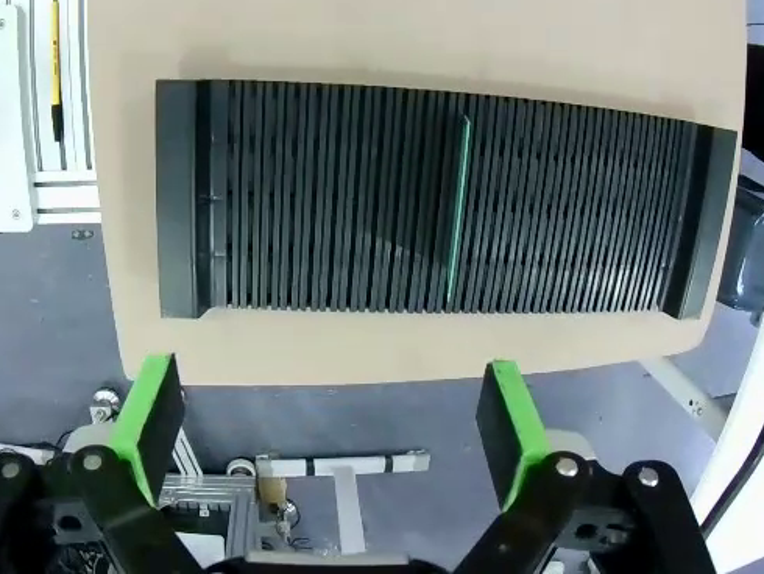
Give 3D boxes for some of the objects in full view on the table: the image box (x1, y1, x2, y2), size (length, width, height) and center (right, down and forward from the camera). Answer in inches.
black slotted rack: [156, 81, 736, 317], [18.8, 6.9, 1.9], [2.9, -2.4, 17.0] in

